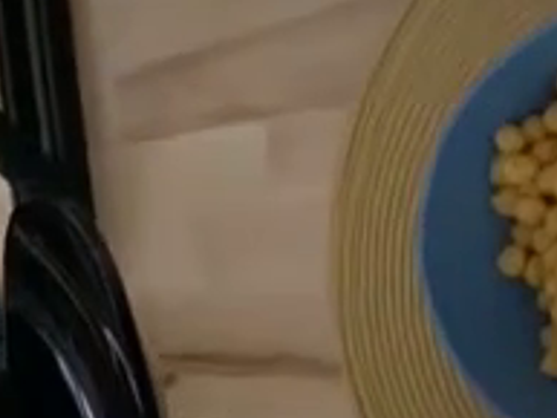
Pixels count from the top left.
The picture puts the spot at 544,110 at a depth of 36.1cm.
From the spot at 278,73 to the spot at 544,110 it is 17.8cm.
Of the spot at 500,332 and the spot at 50,41, the more remote from the camera is the spot at 50,41.
In the real scene, the spot at 151,30 and the spot at 50,41 are separated by 9.1cm, point to point.
